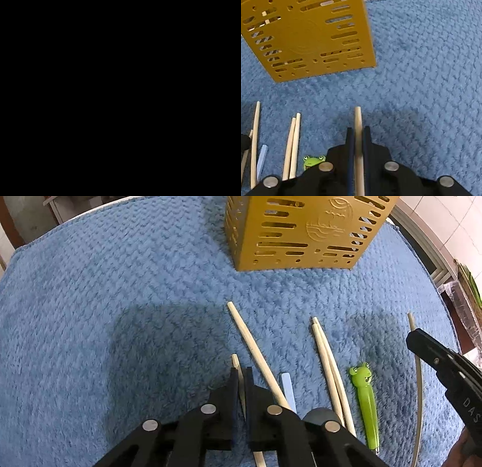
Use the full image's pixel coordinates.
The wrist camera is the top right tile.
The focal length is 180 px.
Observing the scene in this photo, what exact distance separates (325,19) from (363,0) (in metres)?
0.044

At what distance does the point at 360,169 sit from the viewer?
11.5cm

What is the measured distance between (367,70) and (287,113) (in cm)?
11.2

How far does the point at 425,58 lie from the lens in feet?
0.708

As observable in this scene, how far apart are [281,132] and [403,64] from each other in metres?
0.169

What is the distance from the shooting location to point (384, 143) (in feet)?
0.539

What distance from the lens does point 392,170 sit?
0.241ft

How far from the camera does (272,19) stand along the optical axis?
162 millimetres

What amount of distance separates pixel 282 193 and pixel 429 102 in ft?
0.526

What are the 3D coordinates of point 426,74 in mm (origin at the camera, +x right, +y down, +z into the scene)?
(76, -27, 201)

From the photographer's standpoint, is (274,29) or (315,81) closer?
(274,29)

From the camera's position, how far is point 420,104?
0.598 feet

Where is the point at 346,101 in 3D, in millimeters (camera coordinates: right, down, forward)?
(-16, 3, 202)

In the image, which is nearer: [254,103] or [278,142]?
[278,142]

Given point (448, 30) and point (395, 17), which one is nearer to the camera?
point (448, 30)

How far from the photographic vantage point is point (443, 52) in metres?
0.215

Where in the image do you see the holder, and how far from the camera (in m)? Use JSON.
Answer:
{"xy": [304, 16], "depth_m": 0.162}

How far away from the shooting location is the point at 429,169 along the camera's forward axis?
14.1cm
